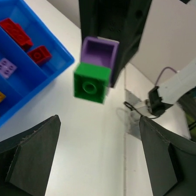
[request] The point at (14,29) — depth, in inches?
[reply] 16 inches
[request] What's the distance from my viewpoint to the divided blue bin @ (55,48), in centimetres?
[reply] 44 centimetres
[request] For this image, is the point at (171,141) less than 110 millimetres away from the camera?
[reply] yes
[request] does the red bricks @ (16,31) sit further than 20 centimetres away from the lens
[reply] yes
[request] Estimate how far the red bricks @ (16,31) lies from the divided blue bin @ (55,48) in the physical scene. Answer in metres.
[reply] 0.09 metres
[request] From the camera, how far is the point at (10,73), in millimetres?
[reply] 371 millimetres
